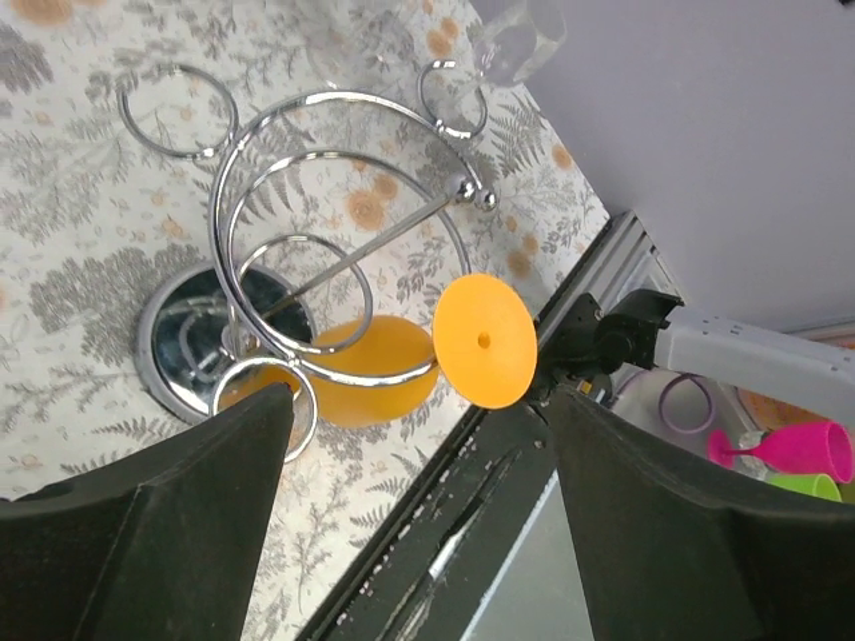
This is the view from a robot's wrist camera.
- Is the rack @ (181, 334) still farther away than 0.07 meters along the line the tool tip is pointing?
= Yes
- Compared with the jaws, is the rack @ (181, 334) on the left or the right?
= left
